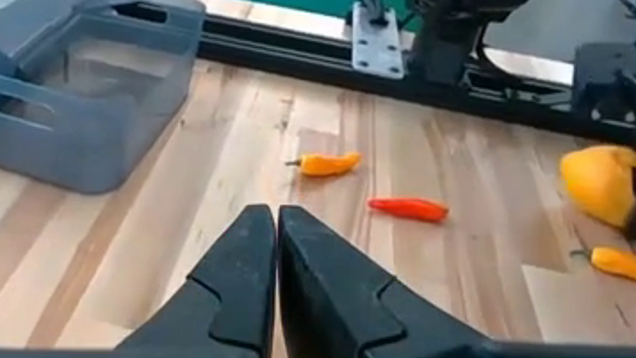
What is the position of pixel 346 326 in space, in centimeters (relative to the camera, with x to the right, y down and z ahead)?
(0.3, 1.6, 6.6)

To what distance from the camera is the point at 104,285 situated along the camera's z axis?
0.325 m

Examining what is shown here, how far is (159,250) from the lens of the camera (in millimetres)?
356

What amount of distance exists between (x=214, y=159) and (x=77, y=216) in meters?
0.119

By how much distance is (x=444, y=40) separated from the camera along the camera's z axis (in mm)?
557

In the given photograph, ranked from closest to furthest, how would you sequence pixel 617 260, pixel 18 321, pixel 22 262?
pixel 18 321
pixel 22 262
pixel 617 260

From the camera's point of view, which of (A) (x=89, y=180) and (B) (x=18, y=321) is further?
(A) (x=89, y=180)

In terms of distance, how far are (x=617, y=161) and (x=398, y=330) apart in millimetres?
455

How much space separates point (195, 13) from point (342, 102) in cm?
16.4

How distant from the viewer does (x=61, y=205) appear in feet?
1.198

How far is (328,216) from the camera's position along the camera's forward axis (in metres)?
0.418

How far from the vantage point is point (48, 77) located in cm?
48.0

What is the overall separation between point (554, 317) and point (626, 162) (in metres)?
0.149

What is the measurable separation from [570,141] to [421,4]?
18.8 cm

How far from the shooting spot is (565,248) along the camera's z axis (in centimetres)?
44.6

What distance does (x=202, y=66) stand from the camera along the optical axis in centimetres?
55.5

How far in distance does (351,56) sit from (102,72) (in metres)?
0.256

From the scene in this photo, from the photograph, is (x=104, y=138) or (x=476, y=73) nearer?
(x=104, y=138)

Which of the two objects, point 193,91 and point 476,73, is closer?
point 193,91

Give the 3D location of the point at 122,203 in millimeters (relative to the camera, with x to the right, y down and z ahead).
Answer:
(-133, 17, 380)

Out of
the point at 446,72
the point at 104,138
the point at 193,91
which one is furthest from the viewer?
the point at 446,72

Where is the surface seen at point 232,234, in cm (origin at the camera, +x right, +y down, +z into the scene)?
(-1.4, 0.9, 9.2)

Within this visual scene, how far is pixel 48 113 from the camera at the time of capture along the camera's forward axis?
1.125 ft
